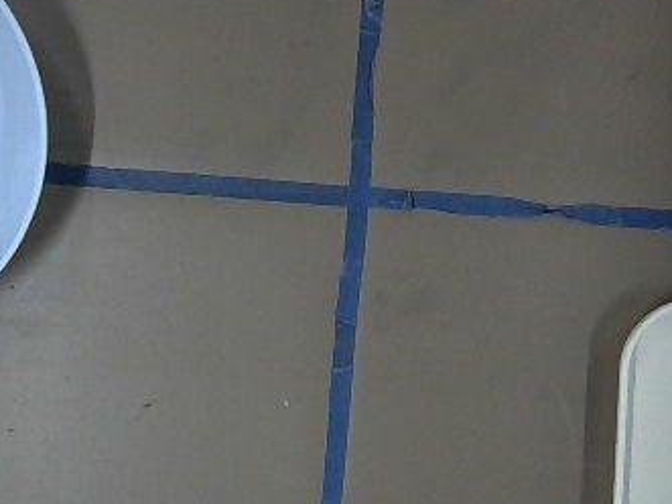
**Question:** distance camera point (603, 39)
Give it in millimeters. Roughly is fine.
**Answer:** 439 millimetres.

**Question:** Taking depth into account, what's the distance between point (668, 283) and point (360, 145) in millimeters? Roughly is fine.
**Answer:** 164 millimetres.

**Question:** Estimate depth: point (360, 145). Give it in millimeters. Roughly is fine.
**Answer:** 445 millimetres.

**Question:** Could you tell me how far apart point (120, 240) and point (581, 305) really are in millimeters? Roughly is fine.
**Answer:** 225 millimetres.

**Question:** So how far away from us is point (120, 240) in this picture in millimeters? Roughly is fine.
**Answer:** 452 millimetres.

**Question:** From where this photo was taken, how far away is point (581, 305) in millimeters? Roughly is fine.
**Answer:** 457 millimetres.

